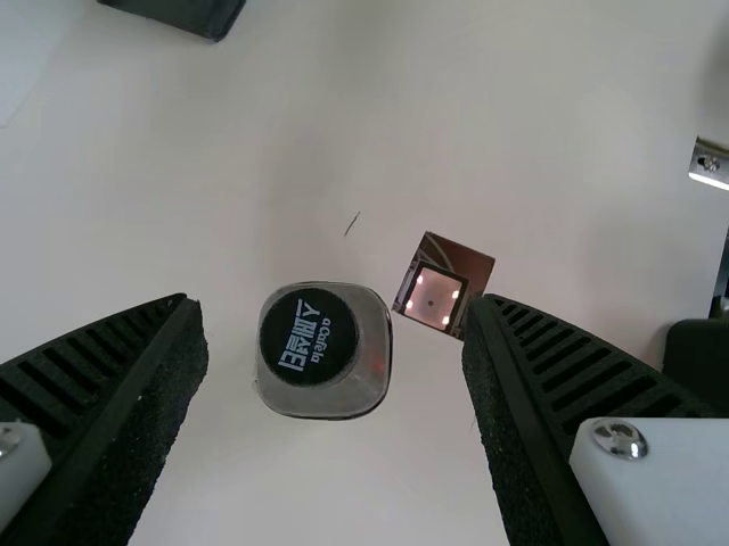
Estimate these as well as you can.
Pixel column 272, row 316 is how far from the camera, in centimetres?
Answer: 17.5 cm
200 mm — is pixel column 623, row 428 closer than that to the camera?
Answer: yes
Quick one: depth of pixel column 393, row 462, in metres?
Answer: 0.314 m
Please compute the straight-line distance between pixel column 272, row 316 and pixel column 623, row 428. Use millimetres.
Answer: 132 mm
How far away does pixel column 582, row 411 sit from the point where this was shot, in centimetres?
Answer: 7.7 cm
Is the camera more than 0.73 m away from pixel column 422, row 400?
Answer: no
